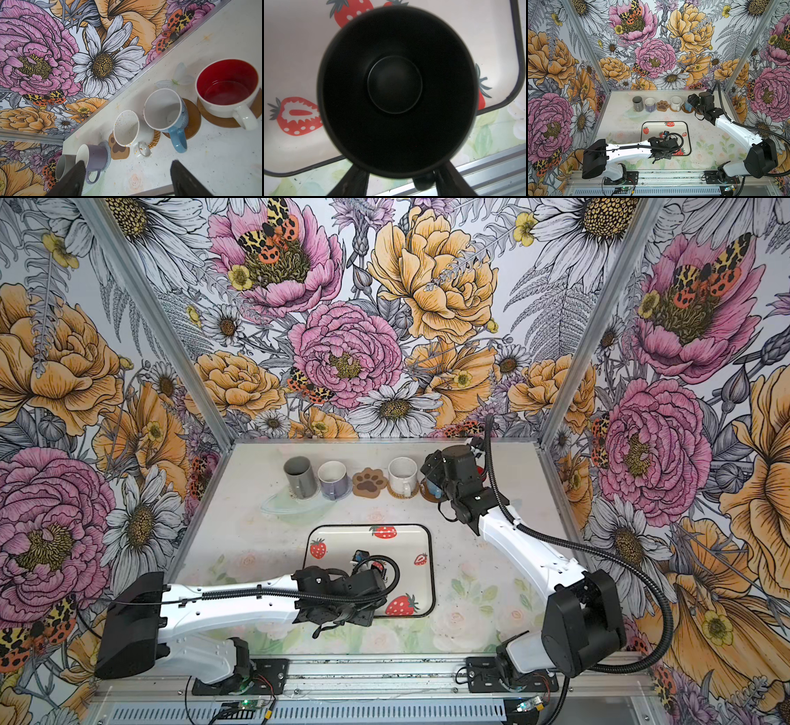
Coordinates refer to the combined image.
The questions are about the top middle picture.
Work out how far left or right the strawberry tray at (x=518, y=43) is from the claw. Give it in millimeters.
Right by 153 millimeters

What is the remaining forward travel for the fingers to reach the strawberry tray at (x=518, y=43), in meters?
About 0.10 meters

